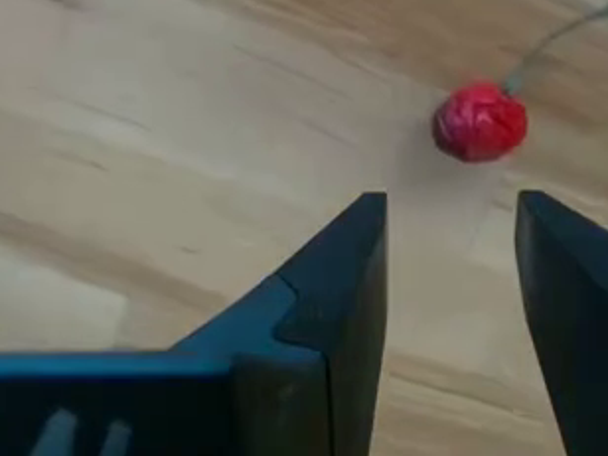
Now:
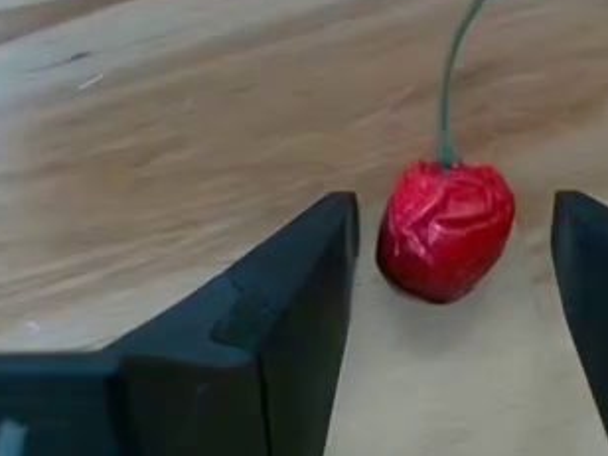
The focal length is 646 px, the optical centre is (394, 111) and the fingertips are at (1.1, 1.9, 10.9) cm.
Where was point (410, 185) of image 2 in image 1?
[478, 89]
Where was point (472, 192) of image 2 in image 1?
[511, 113]
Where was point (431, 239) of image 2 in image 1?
[477, 119]
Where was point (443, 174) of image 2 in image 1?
[500, 93]
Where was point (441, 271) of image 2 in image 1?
[469, 139]
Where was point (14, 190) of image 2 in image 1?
out of view
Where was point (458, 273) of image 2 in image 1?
[476, 147]
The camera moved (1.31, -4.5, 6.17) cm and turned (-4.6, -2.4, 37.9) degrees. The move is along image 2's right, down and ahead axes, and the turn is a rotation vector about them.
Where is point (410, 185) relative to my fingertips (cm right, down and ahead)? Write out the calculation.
In image 1: (478, 89)
Lens distortion: small
With the camera's turn undone = (478, 89) rotated by (4.6, 2.4, -37.9) degrees = (456, -16)
Disparity in y = -16 − 185 = -201 px
Pixels from centre = -16 − 111 = -127 px
Depth = (focal length × move down − pixels from centre × move ahead) / disparity = (646 × (-4.5) − (-127) × 6.17) / (-201) = (-2907 − (-783.59)) / (-201) = -2123.41 / (-201) = 10.6 cm
Right of the camera = (x − centre x) × depth / focal length = (410 − 394) × 10.6 / 646 = 0.3 cm
Down from the camera = (y − centre y) × depth / focal length = (185 − 111) × 10.6 / 646 = 1.2 cm
From the fingertips = (right, down, depth) − fingertips = (0.3, 1.2, 10.6) − (1.1, 1.9, 10.9) = (-0.8, -0.7, -0.3) cm
Between the fingers? yes
